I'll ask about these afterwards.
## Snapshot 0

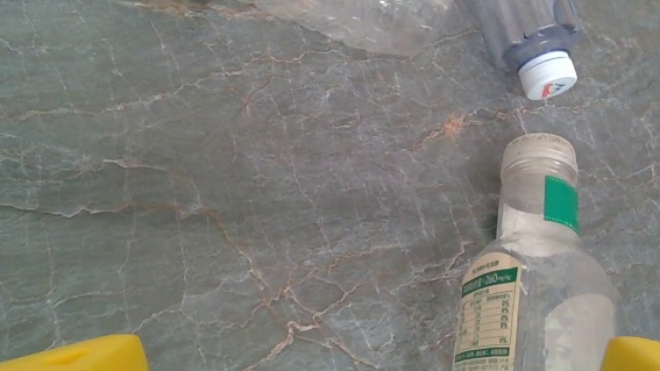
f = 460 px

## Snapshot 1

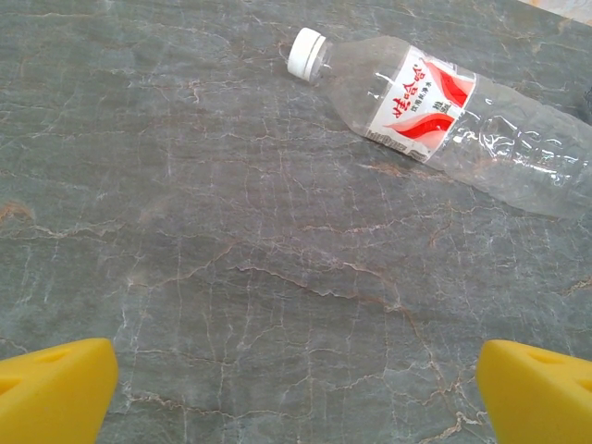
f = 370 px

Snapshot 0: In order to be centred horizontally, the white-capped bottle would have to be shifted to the left.
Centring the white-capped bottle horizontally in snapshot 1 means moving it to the left.
